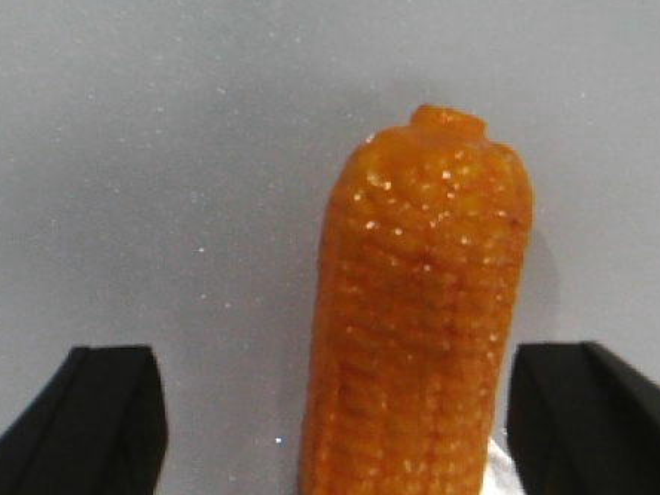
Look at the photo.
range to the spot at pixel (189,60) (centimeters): 20
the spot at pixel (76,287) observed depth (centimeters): 20
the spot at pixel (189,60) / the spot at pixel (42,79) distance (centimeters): 4
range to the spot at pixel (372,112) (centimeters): 19
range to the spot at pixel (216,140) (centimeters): 20
